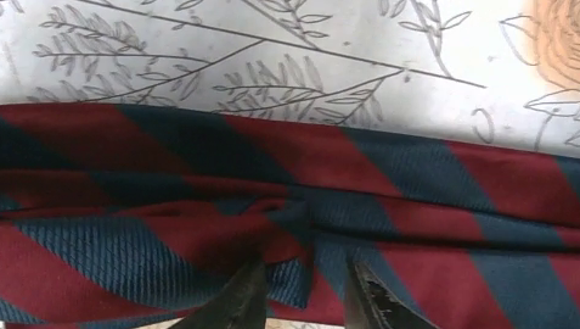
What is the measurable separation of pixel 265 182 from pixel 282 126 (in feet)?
0.055

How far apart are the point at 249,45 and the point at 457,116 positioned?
6.3 cm

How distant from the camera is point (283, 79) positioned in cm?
15.1

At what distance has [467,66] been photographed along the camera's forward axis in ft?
0.493

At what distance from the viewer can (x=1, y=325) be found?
0.167 meters

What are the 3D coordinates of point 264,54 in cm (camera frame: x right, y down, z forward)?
(-0.7, -3.0, 15.0)

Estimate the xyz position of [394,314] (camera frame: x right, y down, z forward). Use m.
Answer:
(0.020, 0.029, 0.098)

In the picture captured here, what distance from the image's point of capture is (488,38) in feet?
0.488

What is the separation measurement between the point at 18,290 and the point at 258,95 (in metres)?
0.079

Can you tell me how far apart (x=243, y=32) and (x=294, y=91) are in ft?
0.070

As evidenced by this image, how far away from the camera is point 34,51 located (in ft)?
0.491

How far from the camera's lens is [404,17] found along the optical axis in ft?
0.484

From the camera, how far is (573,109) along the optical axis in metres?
0.153

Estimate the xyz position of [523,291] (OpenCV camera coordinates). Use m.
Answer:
(0.070, 0.038, 0.153)

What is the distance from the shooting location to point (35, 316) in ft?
0.403

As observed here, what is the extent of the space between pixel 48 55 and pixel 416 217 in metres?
0.113

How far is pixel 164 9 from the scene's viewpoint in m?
0.147
